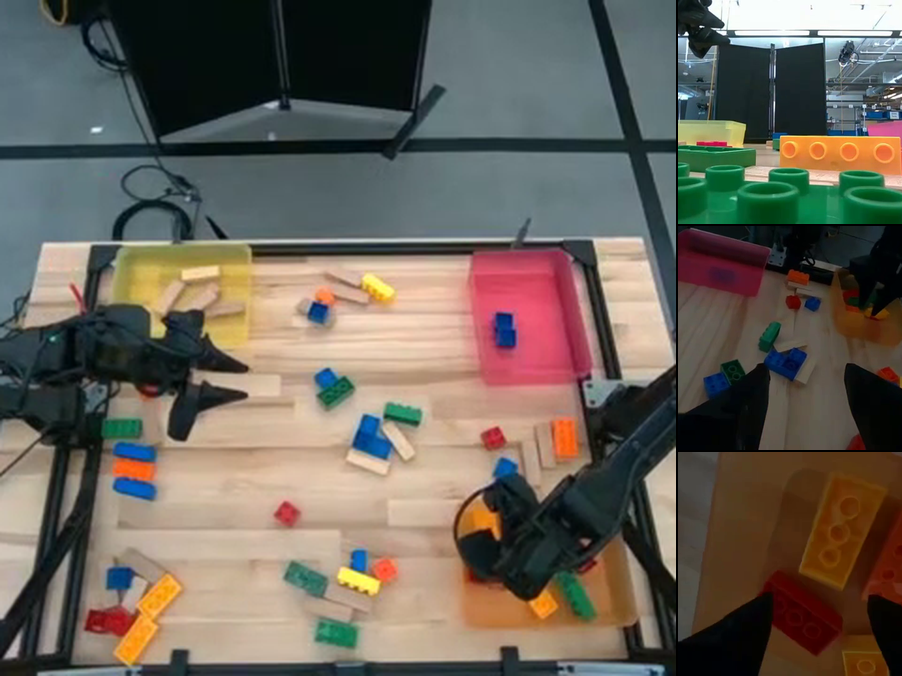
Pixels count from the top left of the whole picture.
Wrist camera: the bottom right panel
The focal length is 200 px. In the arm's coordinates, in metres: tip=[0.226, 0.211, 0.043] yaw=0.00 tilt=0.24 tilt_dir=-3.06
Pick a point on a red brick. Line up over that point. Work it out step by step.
Red brick: at (802, 617)
Where the gripper would land: (829, 580)
Gap right in the picture ≈ -0.017 m
Gap up in the picture ≈ -0.029 m
Picture right, in the arm's axes = (cos(yaw), sin(yaw)) = (cos(0.00), sin(0.00)) = (1.000, 0.000)
Picture up, in the arm's axes = (-sin(yaw), cos(yaw)) = (0.000, 1.000)
Move = gap right × picture right + gap up × picture up = -0.017 × (1.000, 0.000) + (-0.029) × (0.000, 1.000) = (-0.017, -0.029) m
New position = tip + move = (0.226, 0.211) + (-0.017, -0.029) = (0.209, 0.182) m
Distance to move = √((-0.017)² + (-0.029)²) = 0.034 m
Lined up already (within 0.02 m)? 0.034 ≥ 0.02, so no
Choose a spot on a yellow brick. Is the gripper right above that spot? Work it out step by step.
Yellow brick: at (842, 530)
Where the gripper would land: (829, 580)
Gap right in the picture ≈ 0.006 m
Gap up in the picture ≈ 0.032 m
Picture right, in the arm's axes = (cos(yaw), sin(yaw)) = (cos(0.00), sin(0.00)) = (1.000, 0.000)
Picture up, in the arm's axes = (-sin(yaw), cos(yaw)) = (0.000, 1.000)
Move = gap right × picture right + gap up × picture up = 0.006 × (1.000, 0.000) + 0.032 × (0.000, 1.000) = (0.006, 0.032) m
New position = tip + move = (0.226, 0.211) + (0.006, 0.032) = (0.232, 0.243) m
Distance to move = √(0.006² + 0.032²) = 0.033 m
Lined up (within 0.02 m)? 0.033 ≥ 0.02, so no
